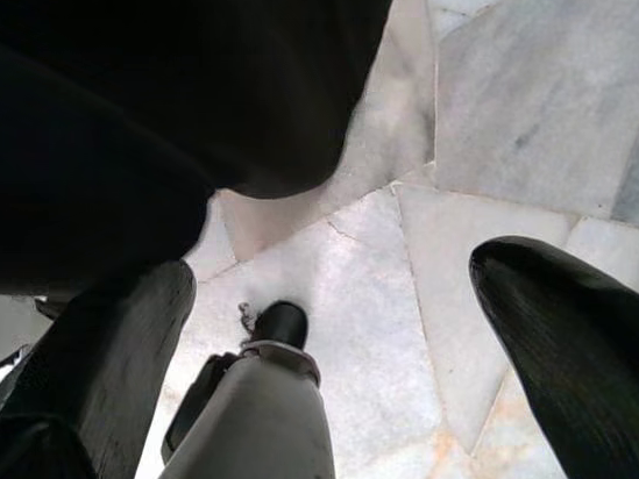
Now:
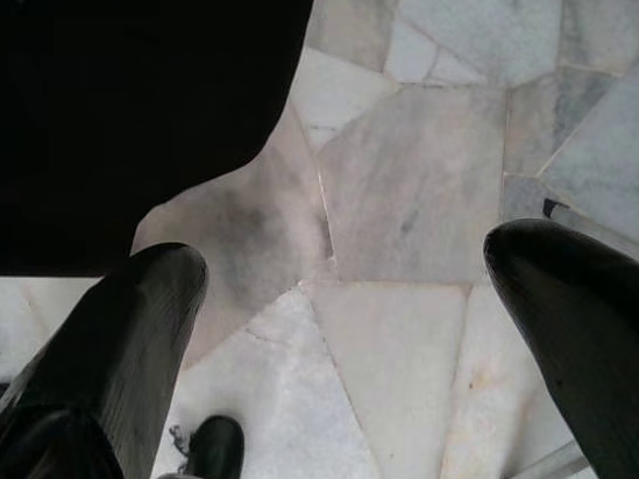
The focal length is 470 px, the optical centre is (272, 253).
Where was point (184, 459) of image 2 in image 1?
[247, 336]
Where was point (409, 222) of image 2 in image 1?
[526, 136]
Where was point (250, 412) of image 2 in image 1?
[319, 303]
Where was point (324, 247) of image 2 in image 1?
[425, 148]
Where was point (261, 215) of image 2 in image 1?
[364, 102]
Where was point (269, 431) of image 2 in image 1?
[333, 325]
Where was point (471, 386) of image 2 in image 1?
hidden
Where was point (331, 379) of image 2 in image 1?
[405, 286]
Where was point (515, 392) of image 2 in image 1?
hidden
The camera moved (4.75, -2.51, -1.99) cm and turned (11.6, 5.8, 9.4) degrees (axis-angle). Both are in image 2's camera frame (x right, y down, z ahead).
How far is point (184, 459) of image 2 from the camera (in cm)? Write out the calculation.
Match in image 1: (247, 336)
Lens distortion: small
With the camera's turn undone = (247, 336) rotated by (-11.6, -5.8, -9.4) degrees = (219, 448)
Parallax in x = 219 - 184 = 35 px
Pixels from centre = 219 - 272 = -53 px
Depth = (focal length · move right - pixels from centre · move ahead) / parallax = (470 · 4.75 - (-53) · (-1.99)) / 35 = (2232.5 - 105.47) / 35 = 2127.03 / 35 = 60.8 cm
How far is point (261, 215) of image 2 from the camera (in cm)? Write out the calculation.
Match in image 1: (364, 102)
Lens distortion: small
With the camera's turn undone = (364, 102) rotated by (-11.6, -5.8, -9.4) degrees = (296, 194)
Parallax in x = 296 - 261 = 35 px
Pixels from centre = 296 - 272 = 24 px
Depth = (focal length · move right - pixels from centre · move ahead) / parallax = (470 · 4.75 - 24 · (-1.99)) / 35 = (2232.5 - (-47.76)) / 35 = 2280.26 / 35 = 65.2 cm
